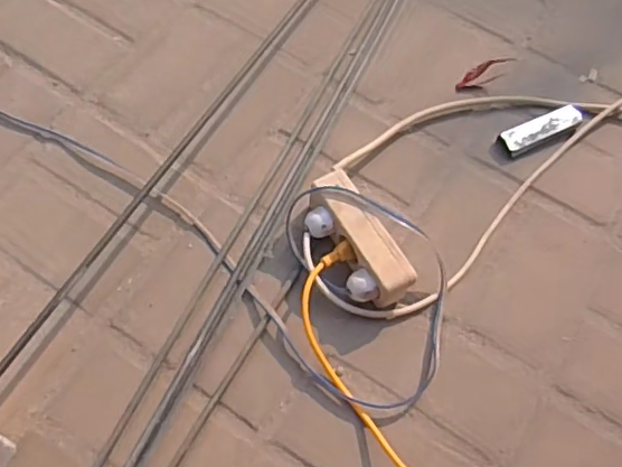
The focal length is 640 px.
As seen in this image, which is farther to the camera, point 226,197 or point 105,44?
point 105,44

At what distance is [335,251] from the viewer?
0.706m

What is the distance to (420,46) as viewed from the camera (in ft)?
2.934

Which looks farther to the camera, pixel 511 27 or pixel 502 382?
pixel 511 27

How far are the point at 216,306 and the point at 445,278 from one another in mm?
254

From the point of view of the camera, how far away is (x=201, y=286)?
70.9 cm

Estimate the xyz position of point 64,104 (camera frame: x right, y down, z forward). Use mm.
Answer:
(-311, -162, 804)

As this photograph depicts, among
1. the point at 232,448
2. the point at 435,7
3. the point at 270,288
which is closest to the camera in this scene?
the point at 232,448

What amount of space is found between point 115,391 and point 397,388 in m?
0.290

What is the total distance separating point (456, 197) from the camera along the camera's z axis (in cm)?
79.6

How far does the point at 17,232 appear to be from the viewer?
727mm

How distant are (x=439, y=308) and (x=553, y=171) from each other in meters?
0.249

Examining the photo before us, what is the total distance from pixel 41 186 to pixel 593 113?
70.1 cm

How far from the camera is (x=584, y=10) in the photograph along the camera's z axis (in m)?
0.956

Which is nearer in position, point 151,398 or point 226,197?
point 151,398

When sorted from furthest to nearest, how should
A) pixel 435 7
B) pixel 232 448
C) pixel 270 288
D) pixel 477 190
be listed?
pixel 435 7 → pixel 477 190 → pixel 270 288 → pixel 232 448

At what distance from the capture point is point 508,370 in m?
0.698

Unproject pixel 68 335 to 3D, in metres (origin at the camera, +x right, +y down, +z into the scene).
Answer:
(-0.258, 0.109, 0.681)

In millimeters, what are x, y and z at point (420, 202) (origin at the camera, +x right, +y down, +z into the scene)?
(133, -38, 787)

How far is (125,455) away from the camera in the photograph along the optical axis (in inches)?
24.66

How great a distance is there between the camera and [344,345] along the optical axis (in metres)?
0.691

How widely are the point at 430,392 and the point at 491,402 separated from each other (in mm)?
65

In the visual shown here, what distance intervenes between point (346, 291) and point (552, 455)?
264mm
